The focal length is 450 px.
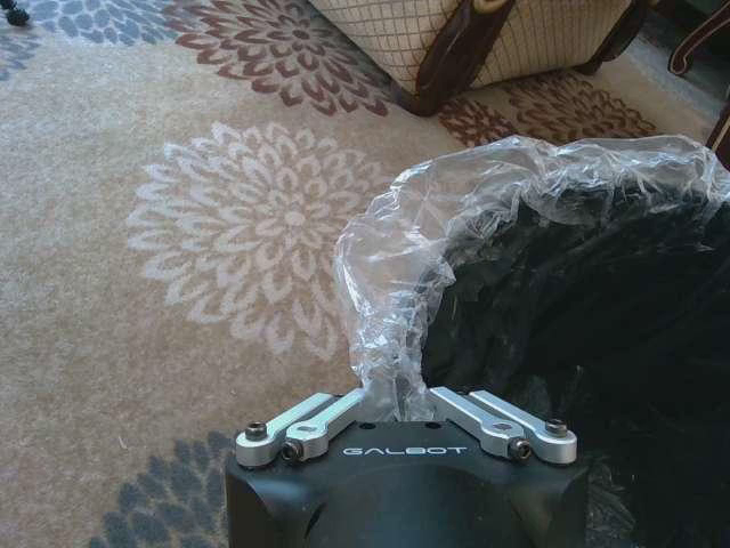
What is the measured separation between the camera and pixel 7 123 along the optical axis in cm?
62.5

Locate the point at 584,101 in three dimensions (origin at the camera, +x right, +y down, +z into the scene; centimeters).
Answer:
(65.0, -53.5, 133.2)

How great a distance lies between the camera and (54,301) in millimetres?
500

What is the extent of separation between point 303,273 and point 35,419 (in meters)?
0.34

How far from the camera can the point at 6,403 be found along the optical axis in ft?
1.41

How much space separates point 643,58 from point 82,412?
7.199ft

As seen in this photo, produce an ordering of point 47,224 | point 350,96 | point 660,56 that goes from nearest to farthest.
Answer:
point 47,224 → point 350,96 → point 660,56

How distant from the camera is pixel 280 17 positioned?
1049 mm

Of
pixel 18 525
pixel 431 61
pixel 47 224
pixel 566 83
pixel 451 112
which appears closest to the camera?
pixel 18 525

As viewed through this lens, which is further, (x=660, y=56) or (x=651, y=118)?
(x=660, y=56)

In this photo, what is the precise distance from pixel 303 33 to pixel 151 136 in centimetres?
52.3

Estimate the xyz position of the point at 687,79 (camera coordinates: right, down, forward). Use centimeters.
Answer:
(130.4, -81.7, 181.1)

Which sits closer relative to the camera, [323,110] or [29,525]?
[29,525]

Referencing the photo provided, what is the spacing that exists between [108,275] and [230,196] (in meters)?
0.21

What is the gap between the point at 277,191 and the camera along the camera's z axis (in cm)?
71.5

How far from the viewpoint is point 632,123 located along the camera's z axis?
53.15 inches

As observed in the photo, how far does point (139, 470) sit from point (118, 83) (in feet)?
2.08

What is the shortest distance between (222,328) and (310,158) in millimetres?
372

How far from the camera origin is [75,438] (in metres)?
0.43

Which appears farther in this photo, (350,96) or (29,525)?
(350,96)

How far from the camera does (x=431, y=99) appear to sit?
0.95m

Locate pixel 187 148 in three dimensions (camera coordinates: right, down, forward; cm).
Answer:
(-28.4, -20.7, 70.7)

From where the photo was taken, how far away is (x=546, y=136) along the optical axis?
112.1 centimetres
